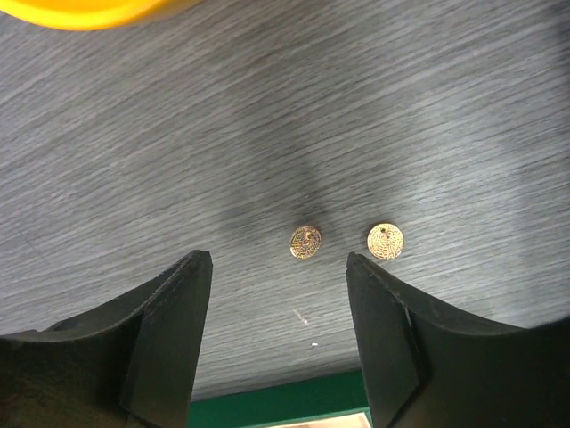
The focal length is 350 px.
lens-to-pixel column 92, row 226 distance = 18 centimeters
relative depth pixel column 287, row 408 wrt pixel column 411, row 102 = 4 centimeters
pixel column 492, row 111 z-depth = 13 centimeters
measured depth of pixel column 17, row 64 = 16 centimeters
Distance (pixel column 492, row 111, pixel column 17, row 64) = 20 centimeters
